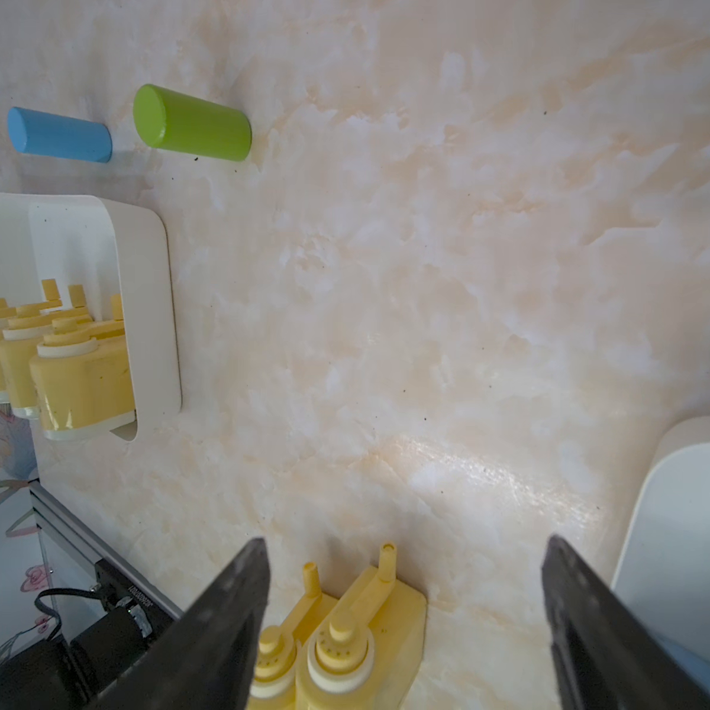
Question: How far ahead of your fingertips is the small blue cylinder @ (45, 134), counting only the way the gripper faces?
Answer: about 264 millimeters

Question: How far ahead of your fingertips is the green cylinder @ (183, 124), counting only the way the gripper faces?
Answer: about 181 millimeters

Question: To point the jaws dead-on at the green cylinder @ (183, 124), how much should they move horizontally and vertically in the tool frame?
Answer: left: 124 millimeters, then up: 90 millimeters

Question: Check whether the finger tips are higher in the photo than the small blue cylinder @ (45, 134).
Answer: no

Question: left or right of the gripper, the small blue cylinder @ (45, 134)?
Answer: left

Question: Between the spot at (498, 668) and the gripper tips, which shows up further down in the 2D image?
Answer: the spot at (498, 668)

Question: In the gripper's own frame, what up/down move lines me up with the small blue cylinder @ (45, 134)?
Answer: up: 85 millimeters

